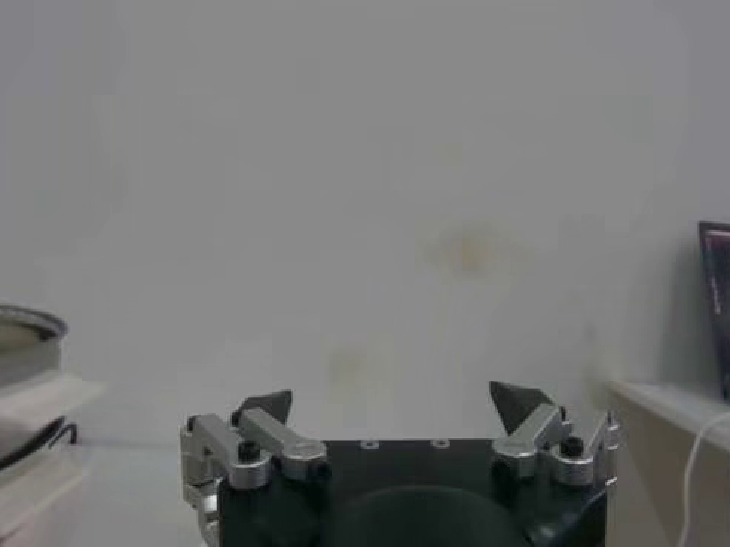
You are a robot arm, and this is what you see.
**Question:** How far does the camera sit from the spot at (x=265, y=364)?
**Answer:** 0.675 m

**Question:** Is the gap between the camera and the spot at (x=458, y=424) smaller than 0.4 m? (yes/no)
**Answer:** no

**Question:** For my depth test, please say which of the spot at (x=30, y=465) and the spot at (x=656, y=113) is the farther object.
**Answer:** the spot at (x=656, y=113)

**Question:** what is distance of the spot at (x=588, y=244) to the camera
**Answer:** 0.720 m

